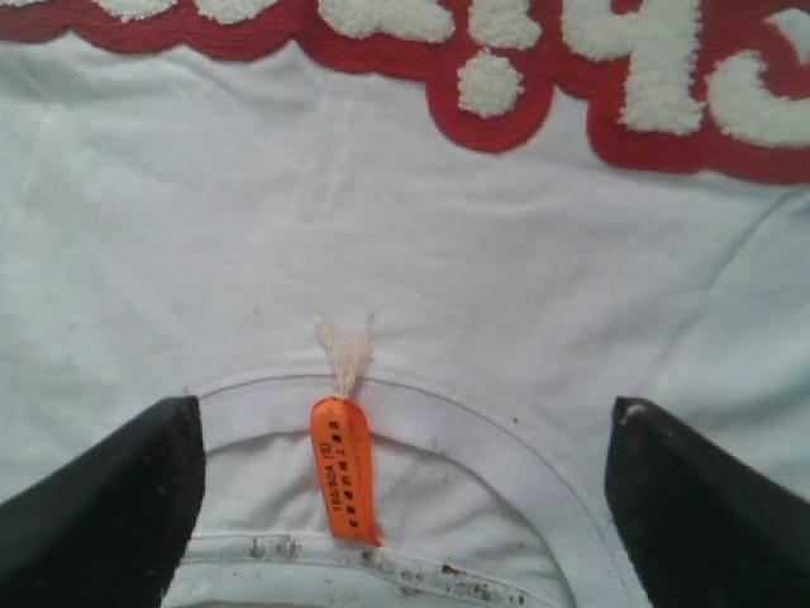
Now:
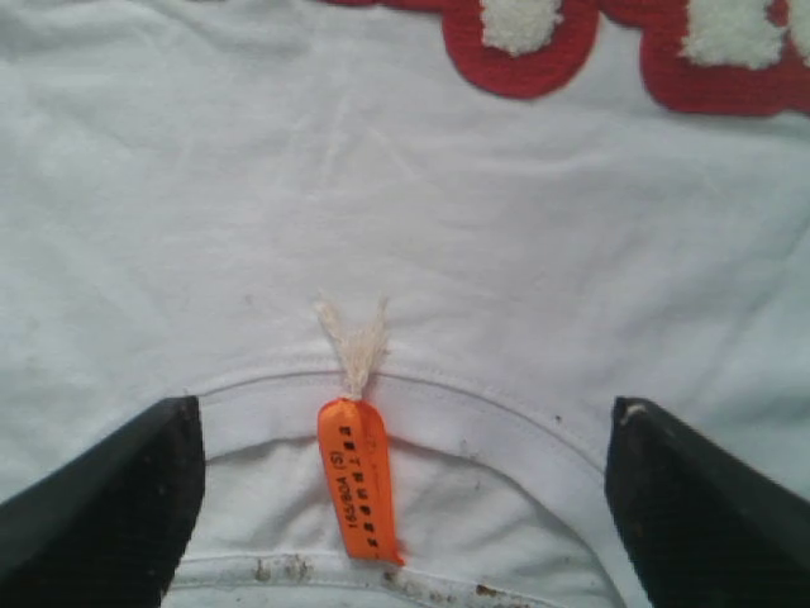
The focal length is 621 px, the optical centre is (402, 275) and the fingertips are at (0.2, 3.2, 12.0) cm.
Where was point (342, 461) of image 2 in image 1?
[330, 452]
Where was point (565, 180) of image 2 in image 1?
[525, 220]
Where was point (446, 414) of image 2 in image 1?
[421, 414]
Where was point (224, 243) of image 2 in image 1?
[238, 264]
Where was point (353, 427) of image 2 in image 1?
[341, 422]
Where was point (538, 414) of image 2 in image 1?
[499, 417]
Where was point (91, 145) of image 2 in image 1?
[131, 177]
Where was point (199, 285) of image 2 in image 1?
[214, 298]
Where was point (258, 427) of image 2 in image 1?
[260, 421]
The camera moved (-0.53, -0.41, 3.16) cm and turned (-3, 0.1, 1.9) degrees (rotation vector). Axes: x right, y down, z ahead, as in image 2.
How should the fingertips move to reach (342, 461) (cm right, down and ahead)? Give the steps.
Same point in image 1: (330, 452)
Lens distortion: small
Without the rotation = (330, 452) rotated by (3, -0.1, -1.9) degrees = (335, 420)
Parallax in y = 420 - 461 = -41 px
Pixels from centre = 420 - 275 = 145 px
Depth = (focal length * move down - pixels from centre * move ahead) / parallax = (621 * (-0.41) - 145 * 3.16) / (-41) = (-254.61 - 458.2) / (-41) = -712.81 / (-41) = 17.4 cm
Right of the camera = (x - centre x) * depth / focal length = (342 - 402) * 17.4 / 621 = -1.7 cm
Down from the camera = (y - centre y) * depth / focal length = (461 - 275) * 17.4 / 621 = 5.2 cm
Offset = (right, down, depth) - fingertips = (-1.7, 5.2, 17.4) - (0.2, 3.2, 12.0) = (-1.9, 2.0, 5.4) cm
Between the fingers? no
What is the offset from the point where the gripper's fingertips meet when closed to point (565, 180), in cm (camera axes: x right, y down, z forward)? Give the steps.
Same point in image 1: (525, 220)
Lens distortion: small
Without the rotation = (525, 220) rotated by (3, -0.1, -1.9) degrees = (522, 183)
Parallax in x = 522 - 565 = -43 px
Pixels from centre = 522 - 402 = 120 px
Depth = (focal length * move right - pixels from centre * move ahead) / parallax = (621 * (-0.53) - 120 * 3.16) / (-43) = (-329.13 - 379.2) / (-43) = -708.33 / (-43) = 16.5 cm
Right of the camera = (x - centre x) * depth / focal length = (565 - 402) * 16.5 / 621 = 4.3 cm
Down from the camera = (y - centre y) * depth / focal length = (180 - 275) * 16.5 / 621 = -2.5 cm
Offset = (right, down, depth) - fingertips = (4.3, -2.5, 16.5) - (0.2, 3.2, 12.0) = (4.1, -5.7, 4.5) cm
Between the fingers? no
